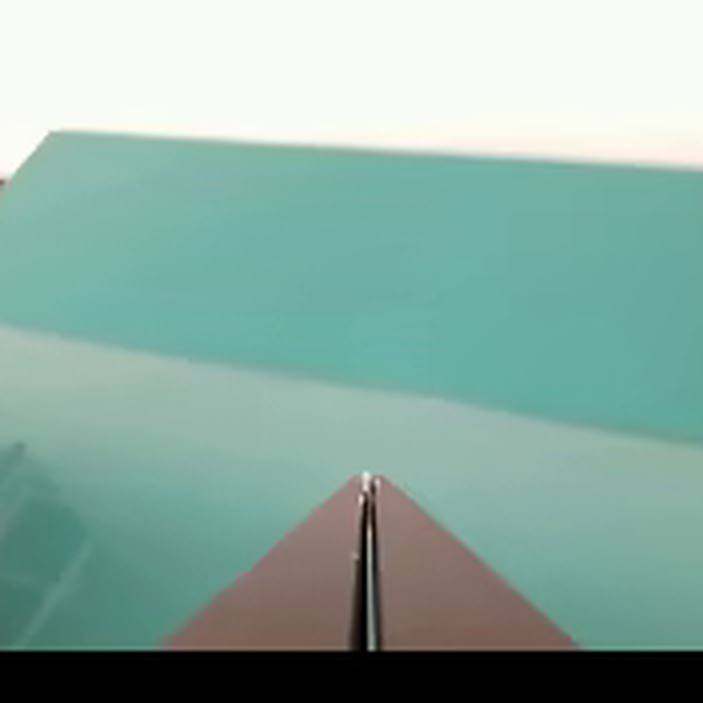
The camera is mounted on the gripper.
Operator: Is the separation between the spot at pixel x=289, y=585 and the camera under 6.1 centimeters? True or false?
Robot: False
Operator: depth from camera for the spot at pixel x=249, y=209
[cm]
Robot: 102.4 centimeters
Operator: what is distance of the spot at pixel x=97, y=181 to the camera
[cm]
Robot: 113.1 centimeters
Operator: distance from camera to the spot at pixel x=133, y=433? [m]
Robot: 0.821 meters
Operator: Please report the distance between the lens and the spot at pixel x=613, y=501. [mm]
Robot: 678 millimeters
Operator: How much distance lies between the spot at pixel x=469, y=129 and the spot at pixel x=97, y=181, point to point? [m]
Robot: 0.458 meters
